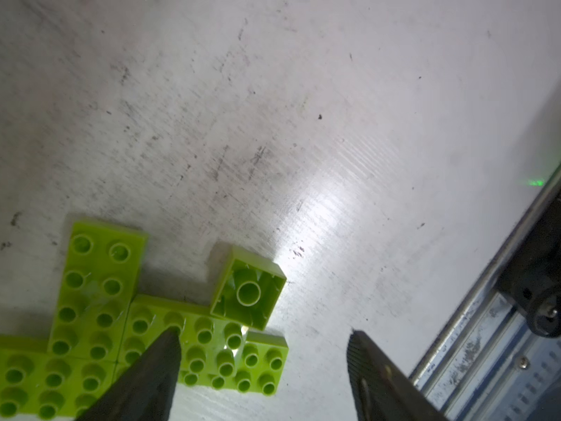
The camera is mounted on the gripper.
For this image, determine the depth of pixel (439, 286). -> 0.19 metres
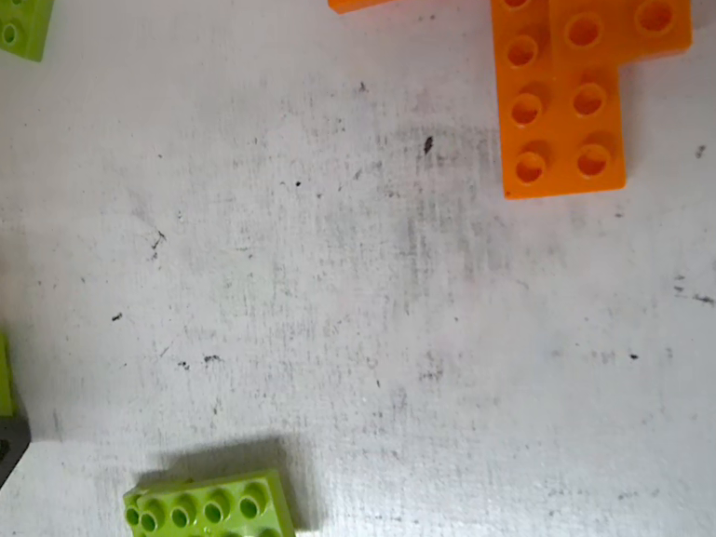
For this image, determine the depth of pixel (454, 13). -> 0.22 metres
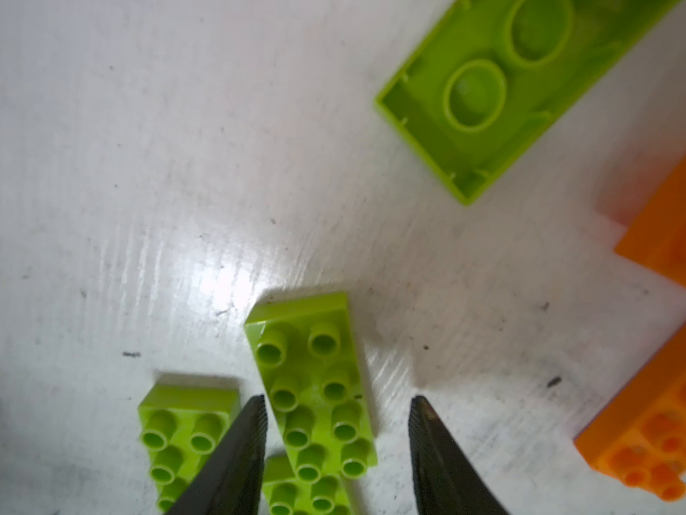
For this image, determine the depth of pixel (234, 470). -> 0.07 metres
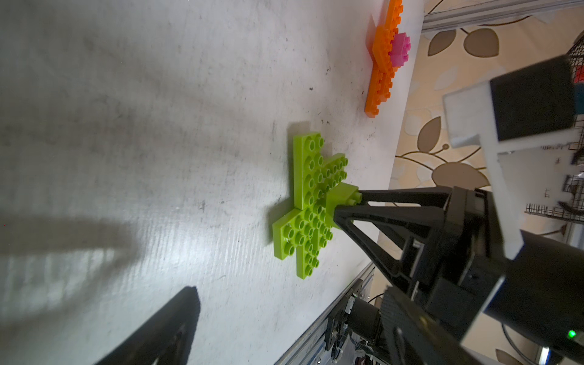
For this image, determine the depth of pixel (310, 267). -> 0.24 metres
